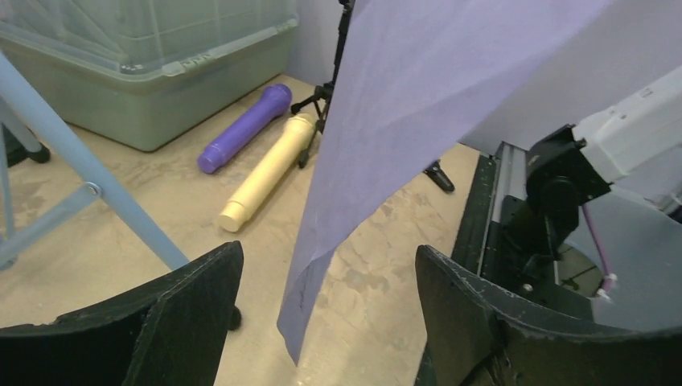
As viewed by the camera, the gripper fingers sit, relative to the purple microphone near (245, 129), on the right.
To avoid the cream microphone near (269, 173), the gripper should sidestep right.
